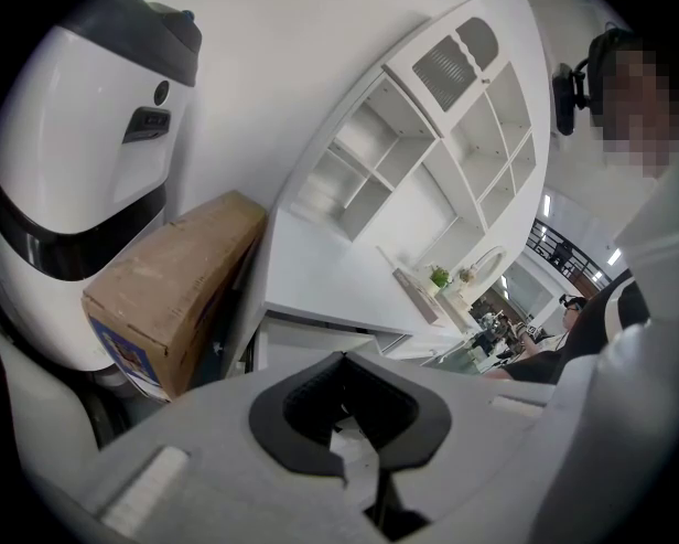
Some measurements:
* **farther of the spot at (352,200) and the spot at (258,235):** The spot at (352,200)
* **camera-nearest of the spot at (363,273) and the spot at (442,232):** The spot at (363,273)
* **closest to lens, the spot at (465,146) or the spot at (223,230):** The spot at (223,230)
* **the spot at (254,138) camera range:** 499 mm
* **true distance the spot at (254,138) to the spot at (442,232):** 1214 mm
